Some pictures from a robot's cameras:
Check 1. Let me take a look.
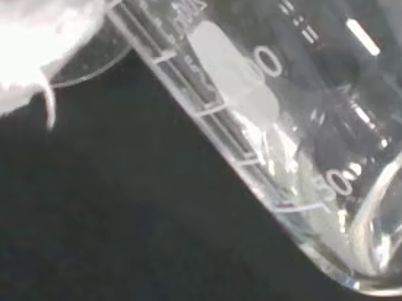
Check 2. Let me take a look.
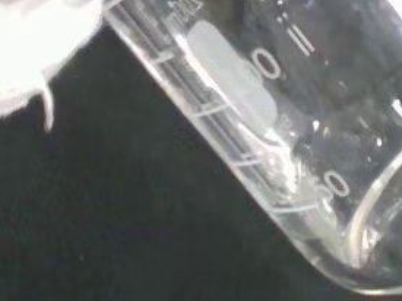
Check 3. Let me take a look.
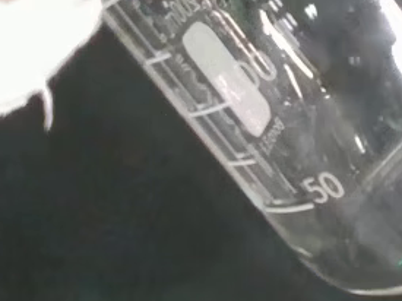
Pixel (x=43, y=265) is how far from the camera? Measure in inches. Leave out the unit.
10.9
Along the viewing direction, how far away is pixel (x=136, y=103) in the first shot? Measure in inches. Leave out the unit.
9.9
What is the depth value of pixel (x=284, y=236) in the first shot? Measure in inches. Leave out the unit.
9.4
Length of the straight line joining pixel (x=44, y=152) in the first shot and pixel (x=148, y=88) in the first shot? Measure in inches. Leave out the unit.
1.3
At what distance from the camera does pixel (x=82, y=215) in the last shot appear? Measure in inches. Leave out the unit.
11.0
